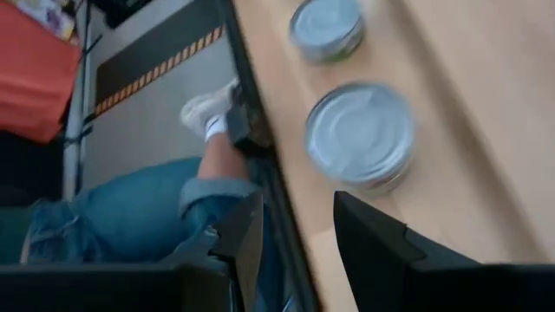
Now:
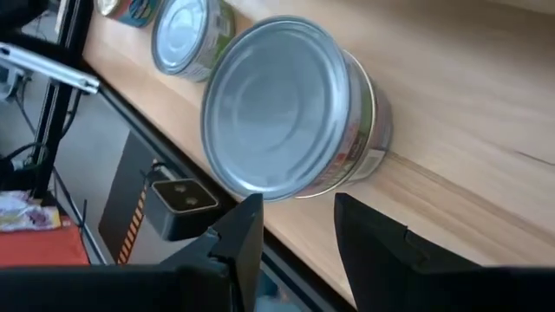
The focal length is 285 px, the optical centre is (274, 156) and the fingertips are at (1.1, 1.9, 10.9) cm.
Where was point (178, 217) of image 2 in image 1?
[247, 138]
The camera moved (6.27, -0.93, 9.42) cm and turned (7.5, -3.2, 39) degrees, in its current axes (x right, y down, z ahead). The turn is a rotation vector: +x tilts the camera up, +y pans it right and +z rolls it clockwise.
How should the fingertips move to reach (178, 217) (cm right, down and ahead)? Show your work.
In image 1: (247, 138)
Lens distortion: small
Corrected for the turn = (247, 138) rotated by (-7.5, 3.2, -39) degrees = (269, 188)
Shift in x = 269 − 178 = 91 px
Pixels from centre = 269 − 274 = -5 px
Depth = (focal length × move right − pixels from centre × move ahead) ÷ shift = (285 × 6.27 − (-5) × 9.42) ÷ 91 = (1786.95 − (-47.1)) ÷ 91 = 1834.05 ÷ 91 = 20.2 cm
Right of the camera = (x − centre x) × depth ÷ focal length = (178 − 274) × 20.2 ÷ 285 = -6.8 cm
Down from the camera = (y − centre y) × depth ÷ focal length = (217 − 156) × 20.2 ÷ 285 = 4.3 cm
Offset = (right, down, depth) − fingertips = (-6.8, 4.3, 20.2) − (1.1, 1.9, 10.9) = (-7.9, 2.4, 9.3) cm
Would closing now pinch that exact spot? no
